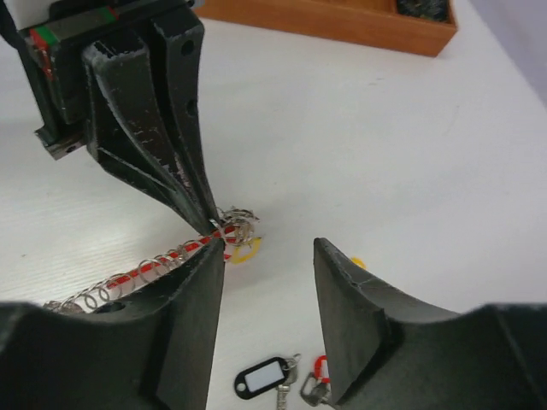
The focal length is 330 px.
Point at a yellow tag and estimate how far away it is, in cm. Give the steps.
Location: (236, 260)
Endpoints: (230, 260), (259, 244)
Apparent span = sqrt((259 - 230)^2 + (260 - 244)^2) = 33 px
Real span ≈ 3.2 cm
Depth = focal length * real span / apparent span = 330 * 3.2 / 33 = 32.0 cm
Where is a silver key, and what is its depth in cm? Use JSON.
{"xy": [284, 389], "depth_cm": 27.8}
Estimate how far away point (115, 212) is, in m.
0.309
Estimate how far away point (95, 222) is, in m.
0.302
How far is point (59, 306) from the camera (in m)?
0.271
